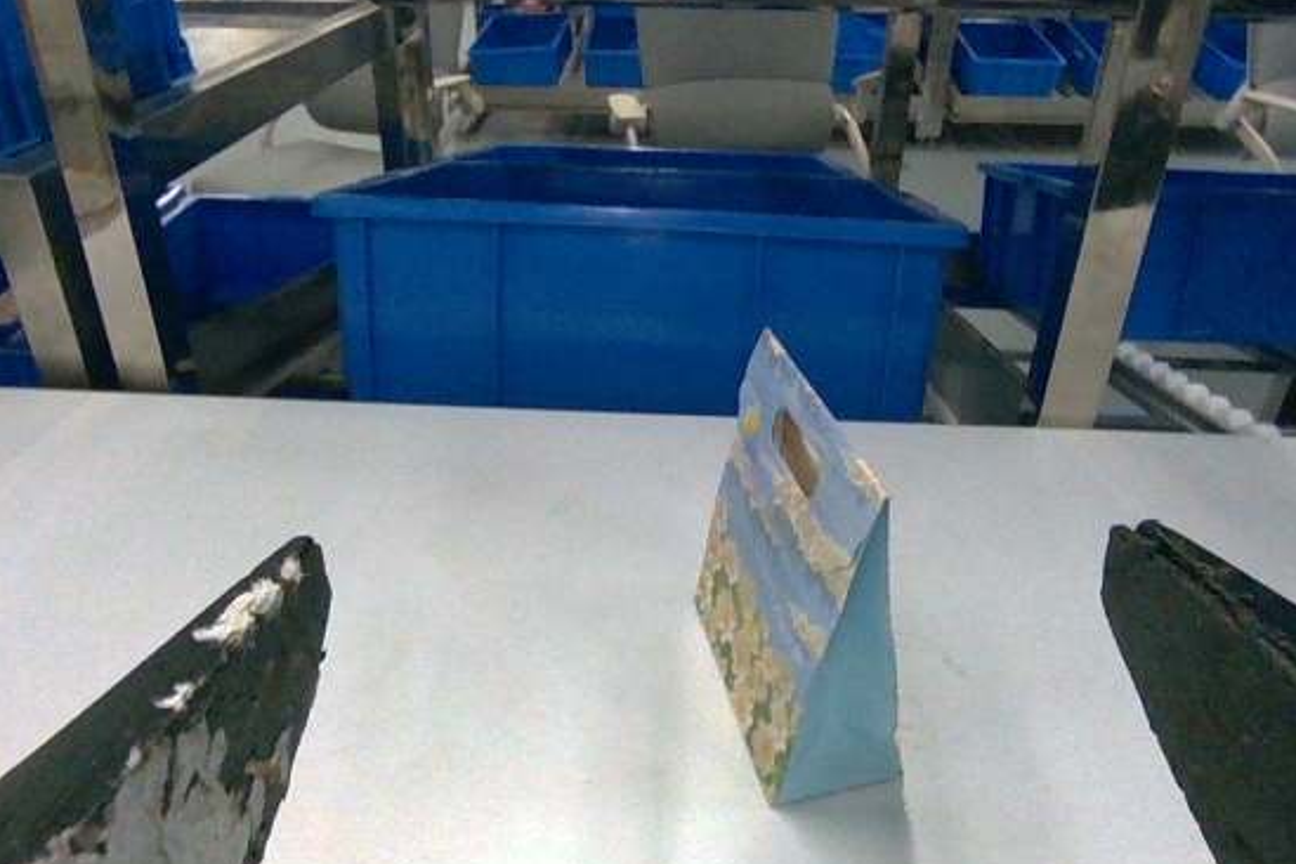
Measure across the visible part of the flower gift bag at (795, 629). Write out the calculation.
Physical size: about 18.1 cm
Endpoints: (781, 347), (804, 797)
Size in pixels = sqrt((804 - 781)^2 + (797 - 347)^2) = 451 px
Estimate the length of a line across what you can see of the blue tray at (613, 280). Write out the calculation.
Physical size: about 44.2 cm
Endpoints: (338, 272), (940, 291)
Size in pixels = sqrt((940 - 338)^2 + (291 - 272)^2) = 602 px
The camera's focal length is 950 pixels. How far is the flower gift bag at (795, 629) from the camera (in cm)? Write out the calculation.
Depth = focal length * physical size / size in pixels = 950 * 18.1 / 451 = 38.1 cm
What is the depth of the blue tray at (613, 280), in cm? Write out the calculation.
Depth = focal length * physical size / size in pixels = 950 * 44.2 / 602 = 69.8 cm
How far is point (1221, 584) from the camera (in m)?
0.087
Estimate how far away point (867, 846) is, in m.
0.364
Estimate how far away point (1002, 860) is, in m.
0.359
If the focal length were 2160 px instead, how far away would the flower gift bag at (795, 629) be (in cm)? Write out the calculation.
Depth = focal length * physical size / size in pixels = 2160 * 18.1 / 451 = 86.7 cm
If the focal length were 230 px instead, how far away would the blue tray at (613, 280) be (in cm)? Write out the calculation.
Depth = focal length * physical size / size in pixels = 230 * 44.2 / 602 = 16.9 cm
